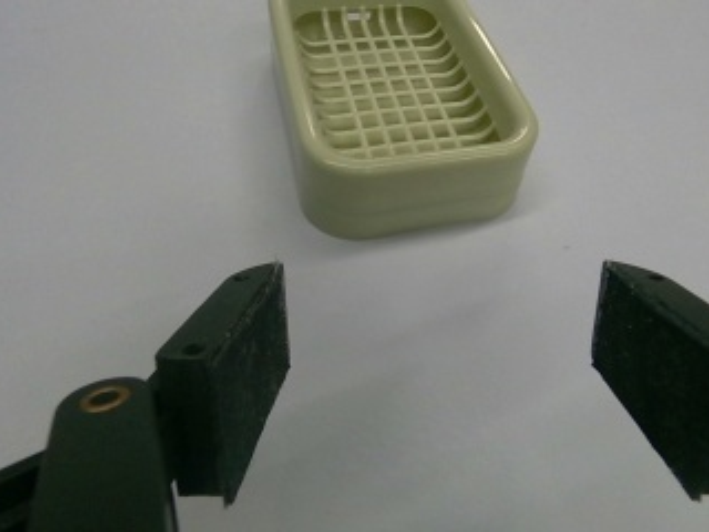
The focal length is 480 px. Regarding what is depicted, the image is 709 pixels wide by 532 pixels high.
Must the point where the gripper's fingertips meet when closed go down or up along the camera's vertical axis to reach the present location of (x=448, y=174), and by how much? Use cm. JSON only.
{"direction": "up", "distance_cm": 3.8}

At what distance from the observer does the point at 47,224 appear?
17.6 cm

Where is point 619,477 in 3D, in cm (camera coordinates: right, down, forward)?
(7.5, 6.0, 13.1)

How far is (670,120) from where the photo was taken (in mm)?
217

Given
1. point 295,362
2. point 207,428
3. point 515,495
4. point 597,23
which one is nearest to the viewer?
point 207,428

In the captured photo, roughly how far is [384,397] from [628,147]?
0.159 metres

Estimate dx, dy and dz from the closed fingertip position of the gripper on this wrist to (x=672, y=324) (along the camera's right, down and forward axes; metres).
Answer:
(0.033, 0.002, -0.038)

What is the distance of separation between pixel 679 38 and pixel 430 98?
172 mm

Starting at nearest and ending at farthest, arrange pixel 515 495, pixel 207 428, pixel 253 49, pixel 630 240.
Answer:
pixel 207 428
pixel 515 495
pixel 630 240
pixel 253 49

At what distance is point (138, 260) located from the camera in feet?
0.554

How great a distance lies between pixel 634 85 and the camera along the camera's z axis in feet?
0.758

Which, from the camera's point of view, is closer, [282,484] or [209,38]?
[282,484]

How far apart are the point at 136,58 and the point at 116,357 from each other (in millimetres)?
148

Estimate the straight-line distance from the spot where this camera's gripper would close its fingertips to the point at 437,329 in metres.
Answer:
0.046

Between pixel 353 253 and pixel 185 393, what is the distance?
0.352 feet

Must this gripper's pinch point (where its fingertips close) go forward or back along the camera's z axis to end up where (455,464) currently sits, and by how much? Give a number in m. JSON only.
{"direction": "forward", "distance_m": 0.021}

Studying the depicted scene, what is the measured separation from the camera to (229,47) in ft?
0.771

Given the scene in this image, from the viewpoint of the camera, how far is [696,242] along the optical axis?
0.582 feet

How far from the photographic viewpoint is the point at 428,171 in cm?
15.4

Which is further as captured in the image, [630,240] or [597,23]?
[597,23]

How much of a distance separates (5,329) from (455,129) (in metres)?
0.168

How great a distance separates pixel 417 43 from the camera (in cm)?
22.0

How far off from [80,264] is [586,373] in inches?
6.68

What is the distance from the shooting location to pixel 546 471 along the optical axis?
0.132 meters

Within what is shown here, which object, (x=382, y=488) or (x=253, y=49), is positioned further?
(x=253, y=49)

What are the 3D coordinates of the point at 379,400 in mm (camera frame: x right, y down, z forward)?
(8, 40, 143)

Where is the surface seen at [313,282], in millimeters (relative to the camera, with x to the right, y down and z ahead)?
(-14, 6, 165)
